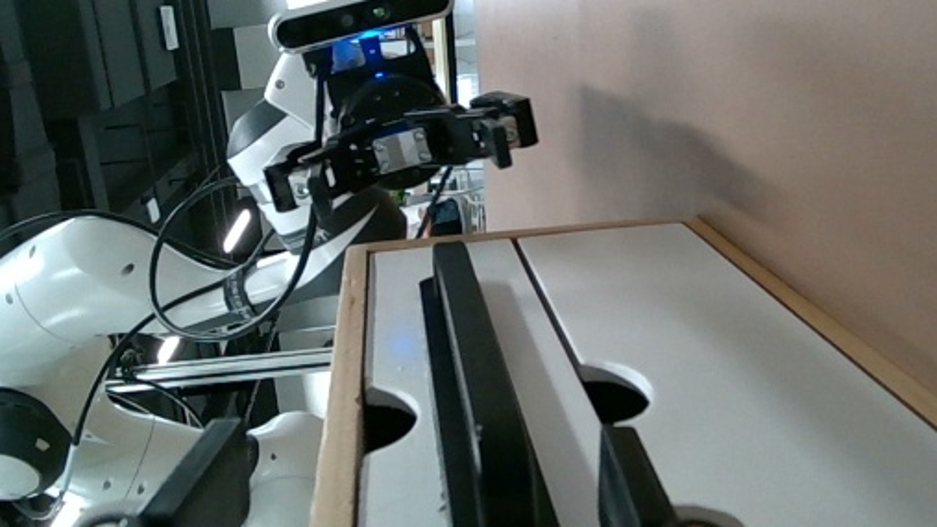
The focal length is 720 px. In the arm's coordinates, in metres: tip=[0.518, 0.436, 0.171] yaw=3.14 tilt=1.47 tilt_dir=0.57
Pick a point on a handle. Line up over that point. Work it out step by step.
Handle: pixel (481, 483)
Spot straight below the gripper: (487, 441)
Offset right in the image ~ 0.006 m
Offset up in the image ~ -0.006 m
Image right, in the arm's axes = (cos(yaw), sin(yaw)) = (cos(3.14), sin(3.14)) = (-1.000, 0.002)
Image up, in the arm's axes = (-sin(yaw), cos(yaw)) = (-0.002, -1.000)
Move = offset right * image right + offset up * image up = 0.006 * (-1.000, 0.002) + (-0.006) * (-0.002, -1.000) = (-0.006, 0.006) m
Goal = tip + move = (0.518, 0.436) + (-0.006, 0.006) = (0.512, 0.442) m
Length of the move = sqrt((-0.006)**2 + 0.006**2) = 0.008 m
Lined up before moving (within 0.02 m)? 0.008 < 0.02, so yes
